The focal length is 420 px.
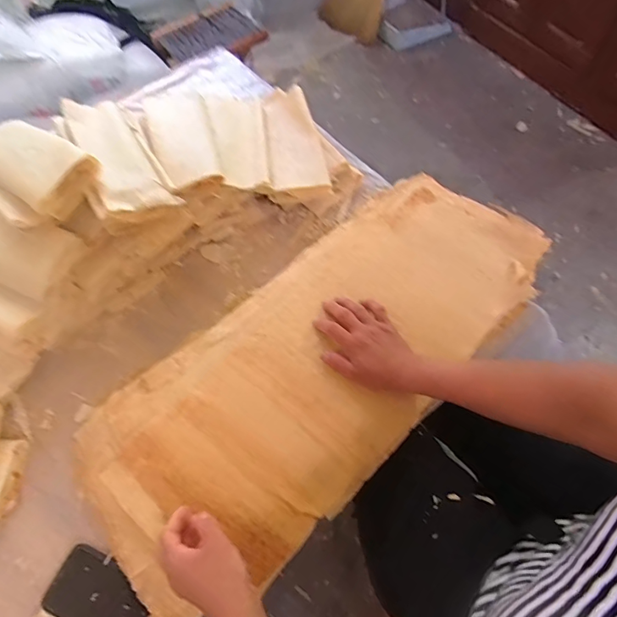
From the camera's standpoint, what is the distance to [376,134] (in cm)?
169.2

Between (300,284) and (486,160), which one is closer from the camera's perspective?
(300,284)

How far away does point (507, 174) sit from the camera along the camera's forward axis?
1.541 m

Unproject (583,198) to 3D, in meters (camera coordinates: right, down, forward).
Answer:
(0.920, -0.367, 1.406)

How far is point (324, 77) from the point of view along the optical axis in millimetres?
1801

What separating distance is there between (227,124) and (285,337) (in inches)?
17.62

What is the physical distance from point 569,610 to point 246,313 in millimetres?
531

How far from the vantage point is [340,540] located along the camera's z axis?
37.74 inches

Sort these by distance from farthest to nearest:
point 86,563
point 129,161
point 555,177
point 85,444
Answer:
point 555,177 → point 129,161 → point 85,444 → point 86,563

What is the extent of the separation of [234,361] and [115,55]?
154.4cm

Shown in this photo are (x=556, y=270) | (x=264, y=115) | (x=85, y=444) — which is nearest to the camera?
(x=85, y=444)

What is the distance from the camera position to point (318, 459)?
55.6 cm

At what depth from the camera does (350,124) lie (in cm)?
172.4

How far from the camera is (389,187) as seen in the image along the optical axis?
0.844 meters

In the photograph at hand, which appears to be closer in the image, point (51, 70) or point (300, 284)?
point (300, 284)

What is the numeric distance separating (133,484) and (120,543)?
0.236ft

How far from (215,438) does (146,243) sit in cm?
32.5

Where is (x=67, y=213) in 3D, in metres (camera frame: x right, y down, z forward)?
(-0.356, -0.139, 0.649)

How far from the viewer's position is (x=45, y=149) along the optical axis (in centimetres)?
68.6

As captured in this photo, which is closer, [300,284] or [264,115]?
[300,284]

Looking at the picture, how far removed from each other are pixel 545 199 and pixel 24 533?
159.8 centimetres

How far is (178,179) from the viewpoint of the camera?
2.321ft

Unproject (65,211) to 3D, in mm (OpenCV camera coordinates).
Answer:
(-357, -141, 647)
